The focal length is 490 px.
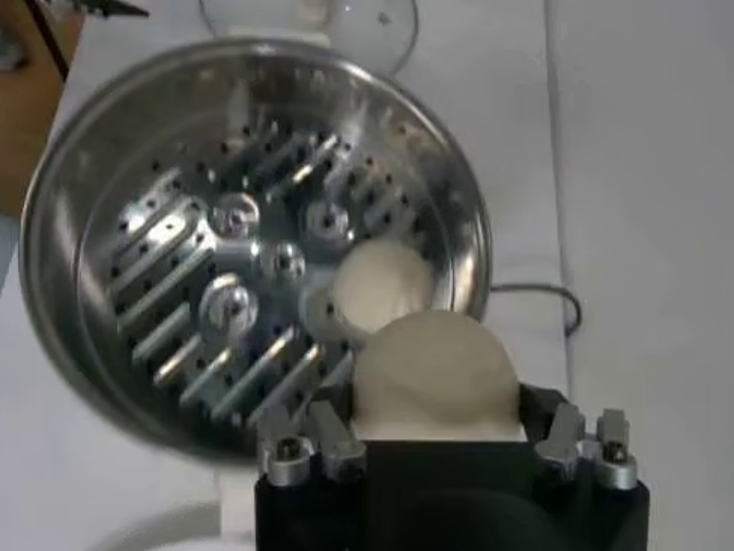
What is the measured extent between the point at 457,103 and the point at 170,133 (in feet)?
1.274

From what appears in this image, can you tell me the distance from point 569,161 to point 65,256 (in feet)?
1.902

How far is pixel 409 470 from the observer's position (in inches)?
5.88

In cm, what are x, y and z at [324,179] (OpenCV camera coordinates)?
(-3.5, -8.1, 42.2)

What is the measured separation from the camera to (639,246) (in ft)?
2.058

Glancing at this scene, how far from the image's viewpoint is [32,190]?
0.317 m

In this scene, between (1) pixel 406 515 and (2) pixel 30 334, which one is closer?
(1) pixel 406 515

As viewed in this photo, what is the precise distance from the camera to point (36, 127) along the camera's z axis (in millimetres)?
1312

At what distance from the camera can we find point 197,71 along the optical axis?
1.216 ft

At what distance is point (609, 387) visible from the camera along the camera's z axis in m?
0.560

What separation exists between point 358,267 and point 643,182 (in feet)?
1.655

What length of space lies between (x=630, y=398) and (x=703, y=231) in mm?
276

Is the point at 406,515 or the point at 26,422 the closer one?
the point at 406,515

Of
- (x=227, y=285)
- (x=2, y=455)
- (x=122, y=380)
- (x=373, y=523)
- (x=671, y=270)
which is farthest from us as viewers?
(x=671, y=270)

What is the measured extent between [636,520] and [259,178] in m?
0.362

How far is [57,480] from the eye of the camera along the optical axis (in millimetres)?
459

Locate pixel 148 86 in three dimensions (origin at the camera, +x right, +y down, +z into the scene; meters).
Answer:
(-0.150, -0.130, 0.354)

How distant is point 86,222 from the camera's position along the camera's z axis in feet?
1.230

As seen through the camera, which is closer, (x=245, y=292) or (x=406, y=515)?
(x=406, y=515)

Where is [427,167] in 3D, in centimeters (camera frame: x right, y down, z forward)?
(5.0, -8.7, 39.5)

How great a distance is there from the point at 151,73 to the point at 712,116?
783mm

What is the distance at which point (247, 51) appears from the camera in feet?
1.216

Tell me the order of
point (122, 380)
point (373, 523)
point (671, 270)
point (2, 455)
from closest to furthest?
point (373, 523) < point (122, 380) < point (2, 455) < point (671, 270)
